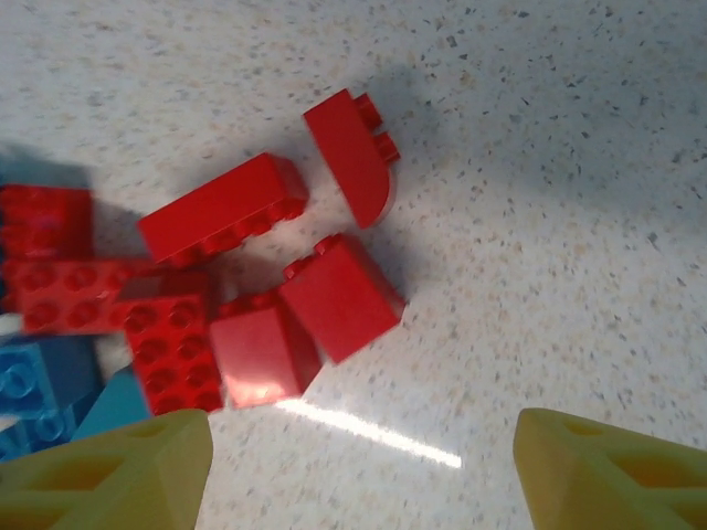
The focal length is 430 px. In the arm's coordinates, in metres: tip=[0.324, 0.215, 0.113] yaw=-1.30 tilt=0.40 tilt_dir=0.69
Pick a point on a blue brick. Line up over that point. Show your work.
Blue brick: at (48, 372)
Going straight down, the gripper lands at: (399, 324)
Offset right in the image ≈ -0.142 m
Offset up in the image ≈ -0.015 m
Image right, in the arm's axes = (cos(yaw), sin(yaw)) = (cos(-1.30), sin(-1.30)) = (0.267, -0.964)
Image up, in the arm's axes = (-sin(yaw), cos(yaw)) = (0.964, 0.267)
Move = offset right × image right + offset up × image up = -0.142 × (0.267, -0.964) + (-0.015) × (0.964, 0.267) = (-0.052, 0.133) m
New position = tip + move = (0.324, 0.215) + (-0.052, 0.133) = (0.272, 0.348) m
Distance to move = √((-0.052)² + 0.133²) = 0.143 m
Lined up to begin with (within 0.02 m)? 0.143 ≥ 0.02, so no
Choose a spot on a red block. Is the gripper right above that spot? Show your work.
Red block: at (337, 292)
Going straight down, the gripper lands at: (399, 324)
Offset right in the image ≈ -0.021 m
Offset up in the image ≈ 0.019 m
Image right, in the arm's axes = (cos(yaw), sin(yaw)) = (cos(-1.30), sin(-1.30)) = (0.267, -0.964)
Image up, in the arm's axes = (-sin(yaw), cos(yaw)) = (0.964, 0.267)
Move = offset right × image right + offset up × image up = -0.021 × (0.267, -0.964) + 0.019 × (0.964, 0.267) = (0.013, 0.025) m
New position = tip + move = (0.324, 0.215) + (0.013, 0.025) = (0.337, 0.240) m
Distance to move = √(0.013² + 0.025²) = 0.028 m
Lined up (within 0.02 m)? 0.028 ≥ 0.02, so no
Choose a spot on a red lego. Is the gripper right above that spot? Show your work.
Red lego: at (343, 124)
Going straight down, the gripper lands at: (399, 324)
Offset right in the image ≈ -0.017 m
Offset up in the image ≈ 0.081 m
Image right, in the arm's axes = (cos(yaw), sin(yaw)) = (cos(-1.30), sin(-1.30)) = (0.267, -0.964)
Image up, in the arm's axes = (-sin(yaw), cos(yaw)) = (0.964, 0.267)
Move = offset right × image right + offset up × image up = -0.017 × (0.267, -0.964) + 0.081 × (0.964, 0.267) = (0.074, 0.038) m
New position = tip + move = (0.324, 0.215) + (0.074, 0.038) = (0.398, 0.253) m
Distance to move = √(0.074² + 0.038²) = 0.083 m
Lined up (within 0.02 m)? 0.083 ≥ 0.02, so no
